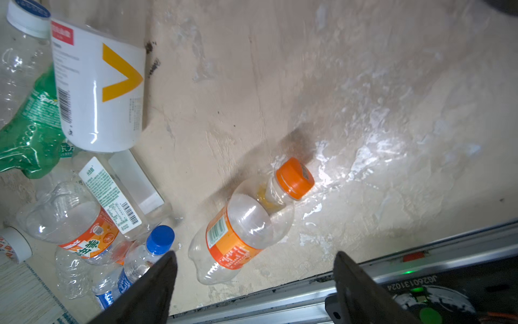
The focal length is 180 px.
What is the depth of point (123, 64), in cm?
16.5
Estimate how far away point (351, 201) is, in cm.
17.8
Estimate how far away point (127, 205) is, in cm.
22.3
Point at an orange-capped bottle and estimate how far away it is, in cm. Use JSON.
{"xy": [252, 222], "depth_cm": 15.2}
